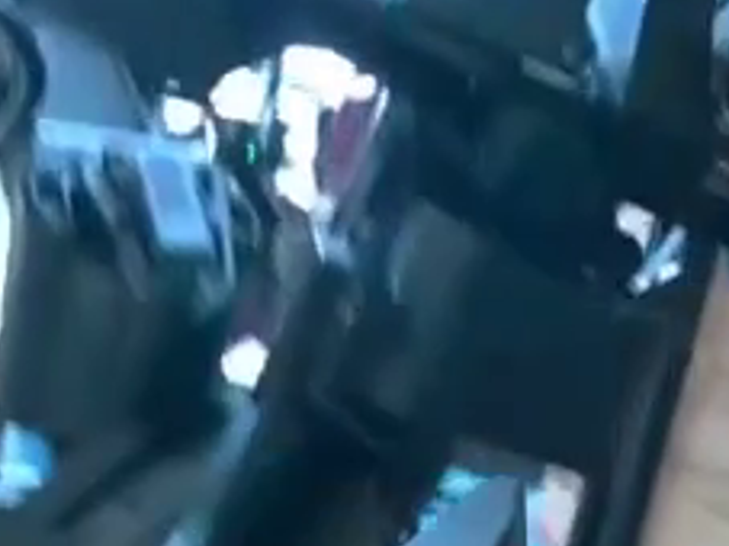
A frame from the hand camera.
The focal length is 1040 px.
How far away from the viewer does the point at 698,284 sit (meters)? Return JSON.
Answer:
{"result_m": 0.658}
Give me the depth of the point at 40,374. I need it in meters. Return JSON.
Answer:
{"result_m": 0.255}
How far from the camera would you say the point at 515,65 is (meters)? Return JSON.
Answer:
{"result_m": 0.208}
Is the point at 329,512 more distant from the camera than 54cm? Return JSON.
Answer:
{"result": false}
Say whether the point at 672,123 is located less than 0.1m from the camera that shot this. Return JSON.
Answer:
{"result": false}
